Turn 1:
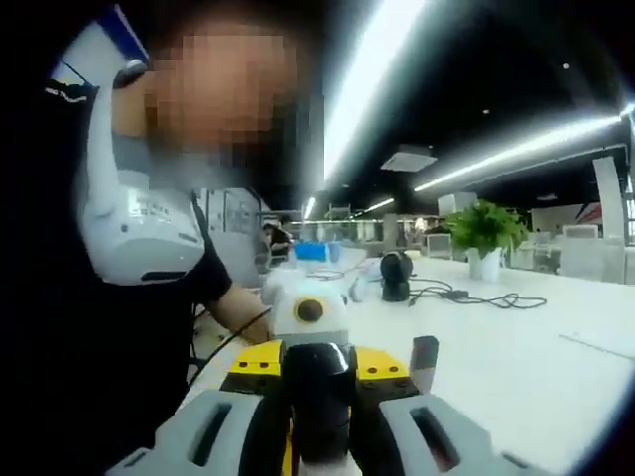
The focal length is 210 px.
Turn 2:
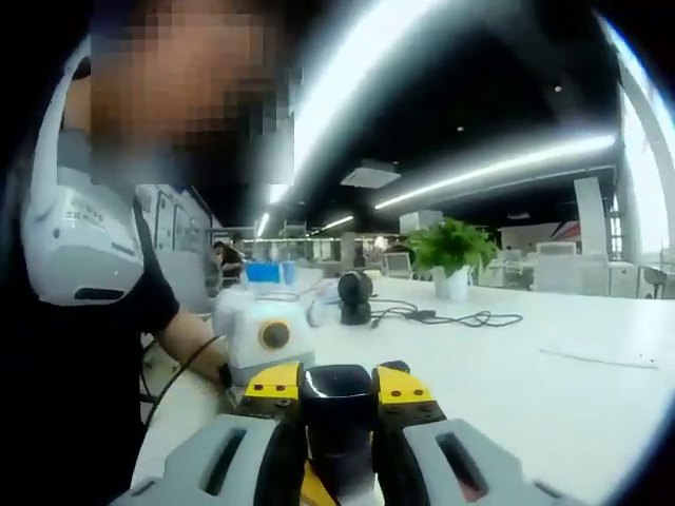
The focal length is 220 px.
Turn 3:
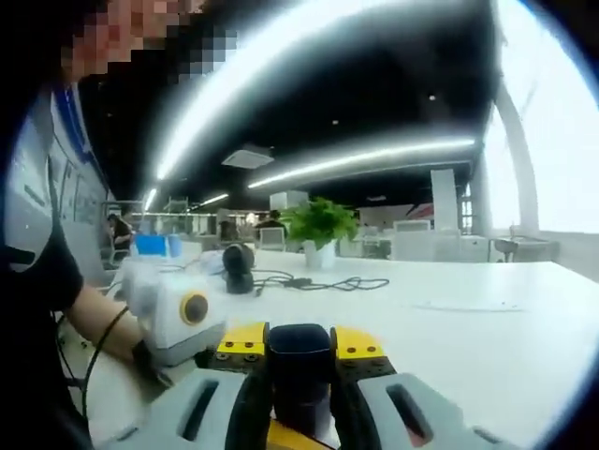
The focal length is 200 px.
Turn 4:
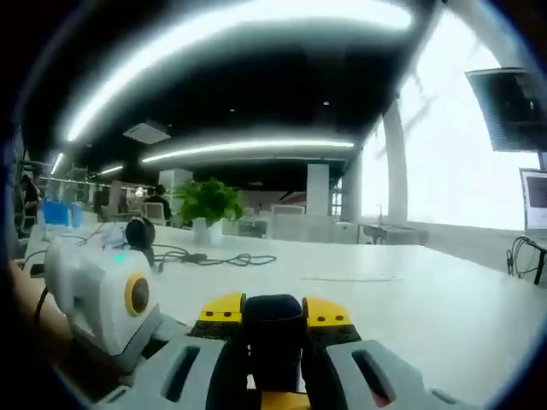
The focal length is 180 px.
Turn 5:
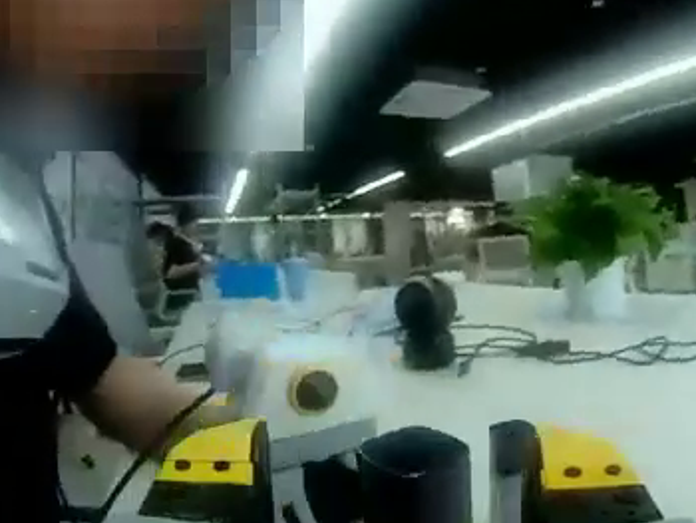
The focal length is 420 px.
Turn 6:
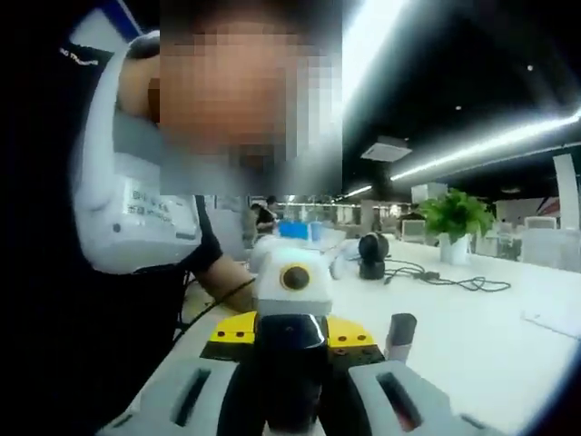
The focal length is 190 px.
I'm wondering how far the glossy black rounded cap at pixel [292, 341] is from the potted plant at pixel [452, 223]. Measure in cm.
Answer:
~78.5 cm.
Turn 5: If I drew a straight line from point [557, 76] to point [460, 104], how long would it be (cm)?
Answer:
~105.9 cm.
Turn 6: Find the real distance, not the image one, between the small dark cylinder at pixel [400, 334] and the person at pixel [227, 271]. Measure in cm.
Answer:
~36.7 cm.
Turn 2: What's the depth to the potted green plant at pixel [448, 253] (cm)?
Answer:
~74.7 cm.
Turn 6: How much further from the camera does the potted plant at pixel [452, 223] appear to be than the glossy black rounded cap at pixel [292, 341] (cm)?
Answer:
~49.7 cm.
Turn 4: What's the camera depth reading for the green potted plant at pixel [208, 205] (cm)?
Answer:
~75.7 cm.
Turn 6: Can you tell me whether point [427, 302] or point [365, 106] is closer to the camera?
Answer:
Point [427, 302].
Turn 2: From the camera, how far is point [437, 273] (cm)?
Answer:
~83.6 cm.
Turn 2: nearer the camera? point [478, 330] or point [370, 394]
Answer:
Point [370, 394].
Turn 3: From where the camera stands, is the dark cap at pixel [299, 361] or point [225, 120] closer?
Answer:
The dark cap at pixel [299, 361].
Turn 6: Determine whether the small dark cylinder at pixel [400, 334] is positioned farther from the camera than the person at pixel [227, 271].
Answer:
No.
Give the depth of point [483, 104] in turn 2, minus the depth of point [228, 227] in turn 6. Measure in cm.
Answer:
34.1 cm.
